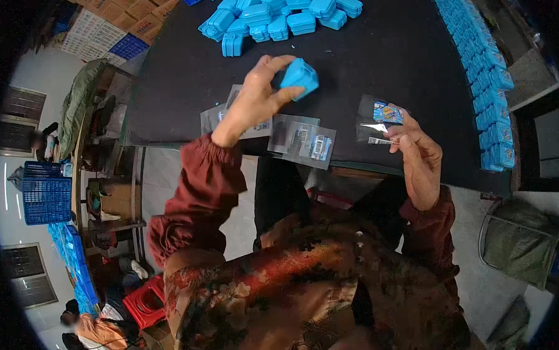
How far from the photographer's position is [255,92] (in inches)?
8.78

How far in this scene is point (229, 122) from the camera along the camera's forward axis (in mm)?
231

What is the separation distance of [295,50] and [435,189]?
0.37 meters

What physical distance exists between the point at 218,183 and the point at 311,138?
0.17m

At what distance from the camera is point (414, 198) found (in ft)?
0.73

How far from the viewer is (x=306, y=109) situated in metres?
0.34

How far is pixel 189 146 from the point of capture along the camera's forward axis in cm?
24.5

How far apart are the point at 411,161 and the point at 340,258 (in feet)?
0.51

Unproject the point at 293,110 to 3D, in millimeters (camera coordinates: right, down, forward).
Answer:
(26, -120, 341)

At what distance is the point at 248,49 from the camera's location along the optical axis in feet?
1.25

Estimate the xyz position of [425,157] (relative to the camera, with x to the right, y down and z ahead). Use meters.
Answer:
(0.184, -0.024, 0.188)

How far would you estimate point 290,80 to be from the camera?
0.24 m

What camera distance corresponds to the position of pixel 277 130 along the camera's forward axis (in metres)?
0.34

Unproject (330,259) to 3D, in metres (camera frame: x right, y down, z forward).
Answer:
(0.065, 0.109, 0.224)

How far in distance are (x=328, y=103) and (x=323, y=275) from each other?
0.28m

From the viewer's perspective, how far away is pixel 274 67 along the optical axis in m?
0.22

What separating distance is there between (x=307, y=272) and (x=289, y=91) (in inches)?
9.42
